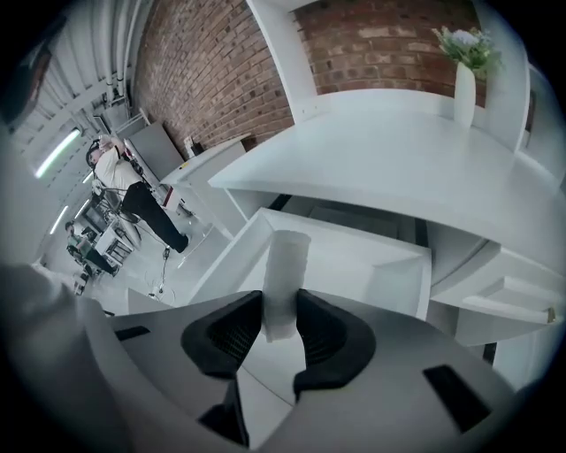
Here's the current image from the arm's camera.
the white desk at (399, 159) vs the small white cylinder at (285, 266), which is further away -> The white desk
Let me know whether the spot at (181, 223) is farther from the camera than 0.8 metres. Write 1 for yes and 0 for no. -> 1
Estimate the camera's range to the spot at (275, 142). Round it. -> 28 centimetres
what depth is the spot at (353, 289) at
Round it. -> 19 centimetres
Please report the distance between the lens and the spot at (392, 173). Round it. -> 11 centimetres
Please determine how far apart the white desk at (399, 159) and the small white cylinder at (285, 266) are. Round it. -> 18 centimetres
